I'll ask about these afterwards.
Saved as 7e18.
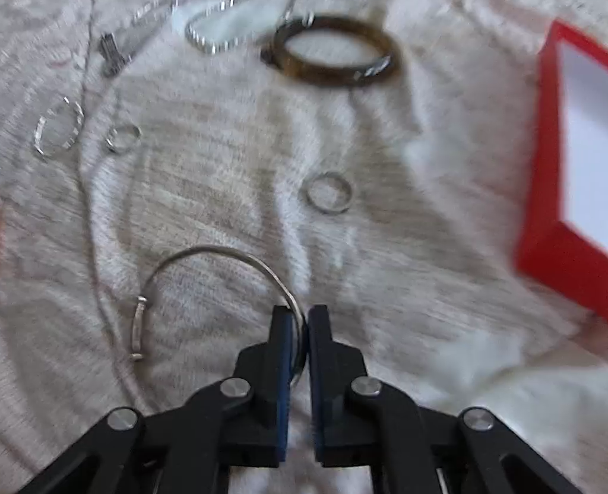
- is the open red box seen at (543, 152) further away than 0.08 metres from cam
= Yes.
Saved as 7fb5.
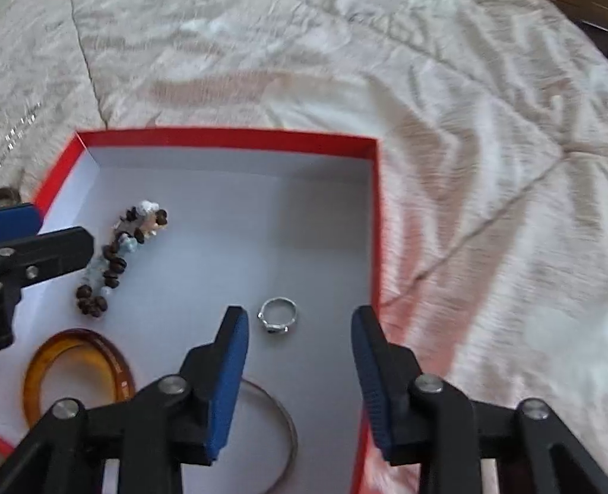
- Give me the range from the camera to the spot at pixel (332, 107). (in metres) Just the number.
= 0.261
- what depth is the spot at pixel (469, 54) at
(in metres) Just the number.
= 0.310
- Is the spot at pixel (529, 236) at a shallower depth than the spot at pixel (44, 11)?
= Yes.
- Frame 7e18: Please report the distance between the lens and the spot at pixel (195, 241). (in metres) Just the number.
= 0.141
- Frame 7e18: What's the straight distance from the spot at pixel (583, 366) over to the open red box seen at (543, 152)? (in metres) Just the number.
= 0.103
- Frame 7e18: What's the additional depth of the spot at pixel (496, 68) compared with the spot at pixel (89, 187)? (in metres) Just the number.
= 0.040
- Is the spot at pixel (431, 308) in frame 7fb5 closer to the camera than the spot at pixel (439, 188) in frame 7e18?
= No.
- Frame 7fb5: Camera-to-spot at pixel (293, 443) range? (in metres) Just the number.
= 0.148
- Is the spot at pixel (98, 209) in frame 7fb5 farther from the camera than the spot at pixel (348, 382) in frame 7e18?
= Yes.
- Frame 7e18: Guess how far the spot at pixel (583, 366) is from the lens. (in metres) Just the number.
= 0.104
